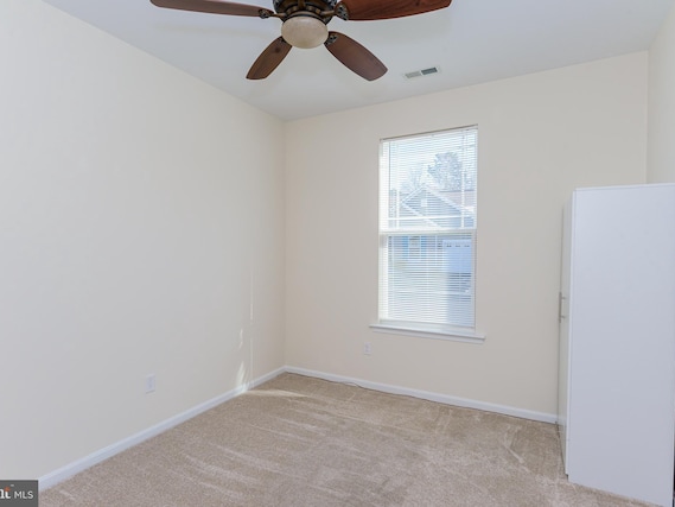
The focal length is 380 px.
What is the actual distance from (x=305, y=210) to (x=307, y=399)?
6.11 ft

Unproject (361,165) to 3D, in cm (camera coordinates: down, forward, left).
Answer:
(-85, 372, -23)

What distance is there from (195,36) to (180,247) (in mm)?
1474

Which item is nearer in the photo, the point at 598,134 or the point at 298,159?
the point at 598,134

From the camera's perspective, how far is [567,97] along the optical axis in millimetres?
2877

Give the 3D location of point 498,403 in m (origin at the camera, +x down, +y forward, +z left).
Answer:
(1.23, 3.15, -1.32)

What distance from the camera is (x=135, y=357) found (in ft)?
8.66

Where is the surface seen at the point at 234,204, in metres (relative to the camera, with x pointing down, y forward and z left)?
(-0.44, 3.47, 0.94)

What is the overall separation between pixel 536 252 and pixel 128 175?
3044 millimetres

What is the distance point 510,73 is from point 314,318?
2813 mm

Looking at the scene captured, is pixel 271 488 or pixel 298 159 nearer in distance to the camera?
pixel 271 488

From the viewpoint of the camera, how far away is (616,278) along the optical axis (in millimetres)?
2099

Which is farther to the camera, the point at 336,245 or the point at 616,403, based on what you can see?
the point at 336,245

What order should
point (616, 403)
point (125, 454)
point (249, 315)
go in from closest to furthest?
1. point (616, 403)
2. point (125, 454)
3. point (249, 315)

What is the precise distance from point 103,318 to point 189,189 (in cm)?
114

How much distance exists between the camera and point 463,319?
131 inches

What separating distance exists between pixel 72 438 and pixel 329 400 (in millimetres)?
1879

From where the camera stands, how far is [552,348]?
2.96 metres

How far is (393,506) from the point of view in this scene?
2.00m

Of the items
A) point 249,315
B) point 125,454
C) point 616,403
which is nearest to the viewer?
point 616,403

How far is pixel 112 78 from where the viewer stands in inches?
97.0

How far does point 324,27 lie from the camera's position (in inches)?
62.8

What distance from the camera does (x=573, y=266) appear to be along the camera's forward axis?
2.20 m
